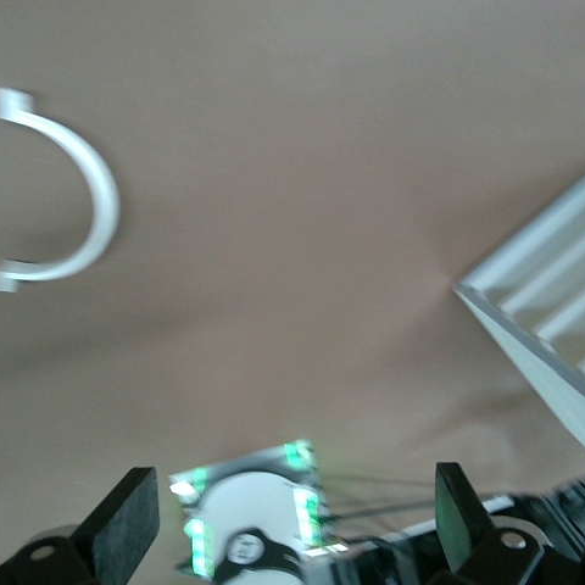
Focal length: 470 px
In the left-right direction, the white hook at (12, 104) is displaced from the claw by 27 centimeters to the left.
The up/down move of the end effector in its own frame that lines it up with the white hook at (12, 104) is 21 centimeters up.
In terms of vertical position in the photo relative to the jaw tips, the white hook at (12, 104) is further up.
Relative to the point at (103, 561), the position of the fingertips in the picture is higher.
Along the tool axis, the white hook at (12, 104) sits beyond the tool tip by 27 centimeters.
